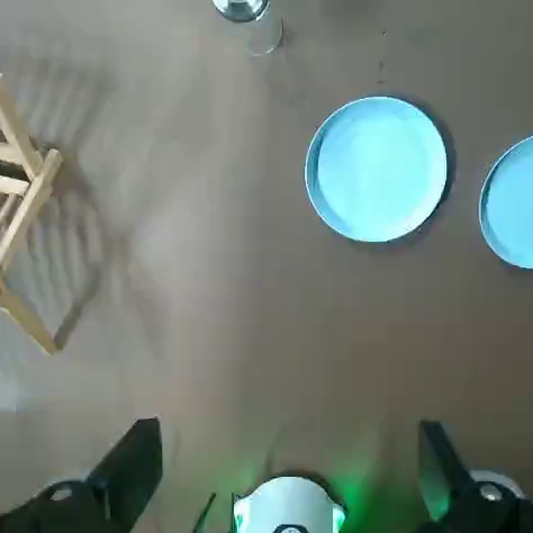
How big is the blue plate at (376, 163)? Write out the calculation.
Actual size ~ 18.8 cm
Edge pixels: (375, 97), (375, 241)
Size in the image = 241 - 97 = 144 px
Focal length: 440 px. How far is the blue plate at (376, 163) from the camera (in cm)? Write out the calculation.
Distance from the camera = focal length * actual size / size in the image = 440 * 18.8 / 144 = 57.4 cm
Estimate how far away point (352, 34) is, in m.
0.540
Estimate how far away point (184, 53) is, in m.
0.542
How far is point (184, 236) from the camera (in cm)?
60.6
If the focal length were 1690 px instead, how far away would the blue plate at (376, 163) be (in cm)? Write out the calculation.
Distance from the camera = focal length * actual size / size in the image = 1690 * 18.8 / 144 = 220.6 cm
